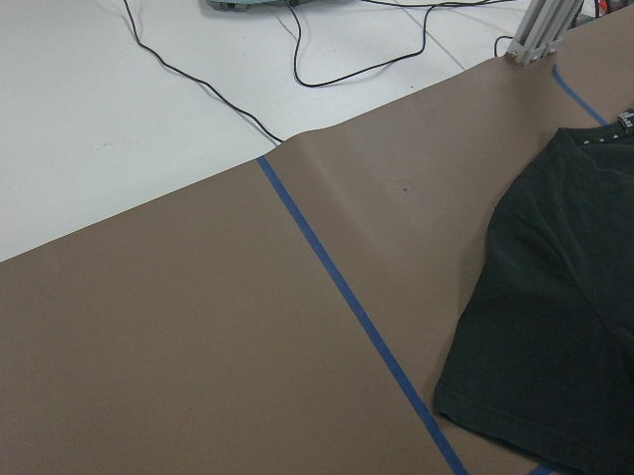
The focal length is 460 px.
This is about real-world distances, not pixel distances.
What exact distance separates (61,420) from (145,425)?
0.07 m

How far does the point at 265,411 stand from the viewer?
391mm

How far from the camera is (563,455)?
1.251 feet

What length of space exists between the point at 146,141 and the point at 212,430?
0.43 metres

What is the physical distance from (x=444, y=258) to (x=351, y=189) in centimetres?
12.2

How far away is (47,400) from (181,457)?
0.13m

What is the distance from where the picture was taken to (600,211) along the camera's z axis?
503 millimetres

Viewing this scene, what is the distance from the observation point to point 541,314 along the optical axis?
1.443 ft

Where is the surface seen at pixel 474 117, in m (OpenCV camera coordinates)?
(0.191, -0.147, 0.565)

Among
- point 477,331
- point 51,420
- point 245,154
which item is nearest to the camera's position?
point 51,420

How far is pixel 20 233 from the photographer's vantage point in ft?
1.89

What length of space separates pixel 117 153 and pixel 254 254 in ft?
1.02

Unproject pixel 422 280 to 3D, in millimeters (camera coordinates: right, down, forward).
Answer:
(103, 42, 456)

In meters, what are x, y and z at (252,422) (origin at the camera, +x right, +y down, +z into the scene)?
(-0.054, 0.155, 0.386)

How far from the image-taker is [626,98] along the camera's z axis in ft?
1.95

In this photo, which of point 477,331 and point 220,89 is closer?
point 477,331

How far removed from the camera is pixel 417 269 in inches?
18.19

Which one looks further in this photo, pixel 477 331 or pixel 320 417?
pixel 477 331

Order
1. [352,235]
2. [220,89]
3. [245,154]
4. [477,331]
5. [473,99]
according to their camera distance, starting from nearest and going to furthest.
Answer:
[477,331], [352,235], [473,99], [245,154], [220,89]

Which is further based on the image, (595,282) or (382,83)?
(382,83)

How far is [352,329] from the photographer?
42.8 cm

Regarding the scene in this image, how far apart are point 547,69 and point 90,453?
67.1cm

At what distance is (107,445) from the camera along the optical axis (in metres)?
0.37
